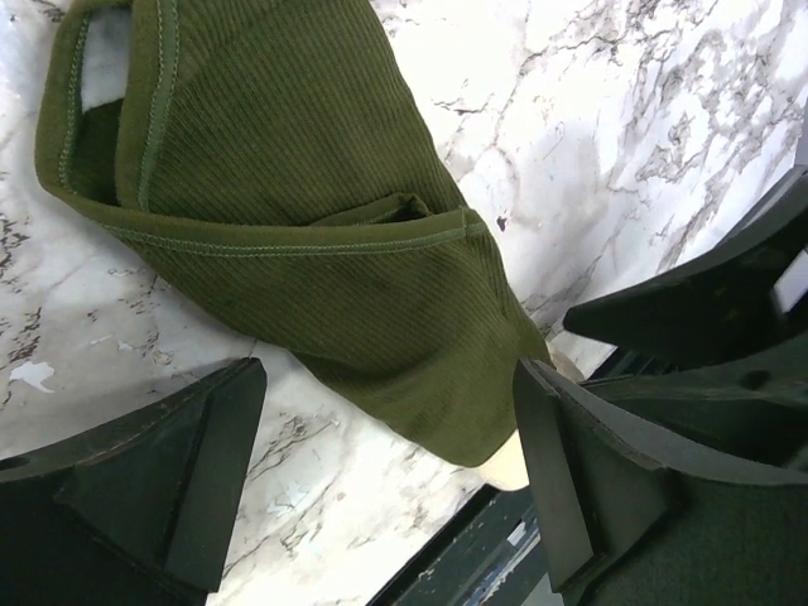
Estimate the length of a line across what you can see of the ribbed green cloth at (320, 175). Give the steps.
Actual size ≈ 8.6 cm
Opposite edges: (227, 322), (393, 60)
Size in the image = sqrt((393 - 227)^2 + (322 - 60)^2) = 310 px
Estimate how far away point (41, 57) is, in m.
0.100
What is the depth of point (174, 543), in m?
0.094
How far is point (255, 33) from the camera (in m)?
0.114
